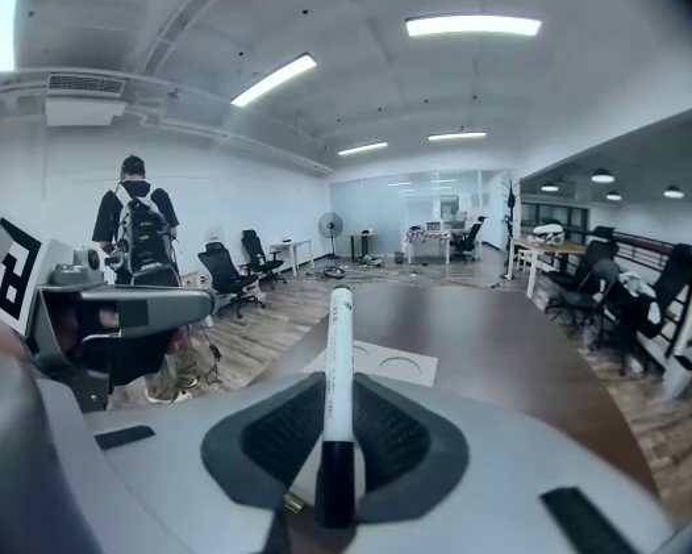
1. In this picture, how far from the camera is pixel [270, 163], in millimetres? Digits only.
3907
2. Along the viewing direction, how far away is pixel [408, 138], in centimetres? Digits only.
450
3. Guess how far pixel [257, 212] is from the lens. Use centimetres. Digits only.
376
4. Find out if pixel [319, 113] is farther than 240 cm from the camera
yes
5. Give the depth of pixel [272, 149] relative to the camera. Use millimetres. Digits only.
3370
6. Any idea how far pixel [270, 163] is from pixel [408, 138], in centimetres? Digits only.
354
